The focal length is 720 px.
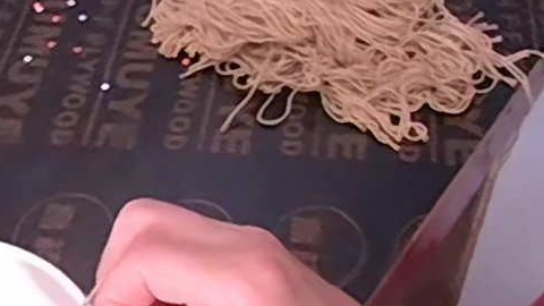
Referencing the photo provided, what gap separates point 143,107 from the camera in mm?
547

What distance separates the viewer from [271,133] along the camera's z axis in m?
0.520

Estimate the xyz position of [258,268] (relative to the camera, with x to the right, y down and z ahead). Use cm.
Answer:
(-0.5, 4.1, 25.9)

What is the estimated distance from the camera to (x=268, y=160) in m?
0.505

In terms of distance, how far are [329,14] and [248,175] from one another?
5.04 inches

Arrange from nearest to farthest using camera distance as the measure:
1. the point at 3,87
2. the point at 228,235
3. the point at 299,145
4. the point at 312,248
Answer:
the point at 228,235 → the point at 312,248 → the point at 299,145 → the point at 3,87

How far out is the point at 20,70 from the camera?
0.574 metres

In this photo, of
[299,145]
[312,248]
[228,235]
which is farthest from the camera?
[299,145]

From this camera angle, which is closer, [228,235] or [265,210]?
[228,235]

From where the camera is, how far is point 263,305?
255mm

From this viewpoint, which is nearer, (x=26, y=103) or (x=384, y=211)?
(x=384, y=211)

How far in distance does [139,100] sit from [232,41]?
83mm

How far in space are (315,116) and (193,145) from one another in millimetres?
92

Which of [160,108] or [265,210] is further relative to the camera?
[160,108]

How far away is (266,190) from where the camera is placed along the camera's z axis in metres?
0.491

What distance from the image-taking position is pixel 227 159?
509 mm

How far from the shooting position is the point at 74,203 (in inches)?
19.16

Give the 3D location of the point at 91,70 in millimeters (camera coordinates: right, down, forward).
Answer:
(-138, -63, 567)

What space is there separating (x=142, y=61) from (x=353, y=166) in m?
0.191

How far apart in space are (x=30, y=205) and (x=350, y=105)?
0.751ft

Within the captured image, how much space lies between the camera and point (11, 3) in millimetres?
619

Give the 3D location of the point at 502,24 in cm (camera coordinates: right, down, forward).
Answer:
(18.7, -10.5, 57.3)

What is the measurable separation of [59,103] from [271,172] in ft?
0.564
